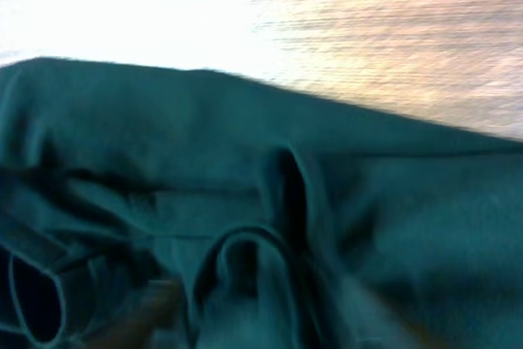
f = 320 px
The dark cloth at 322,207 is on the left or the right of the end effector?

right

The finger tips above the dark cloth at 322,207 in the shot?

no

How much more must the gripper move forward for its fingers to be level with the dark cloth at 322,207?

62 mm

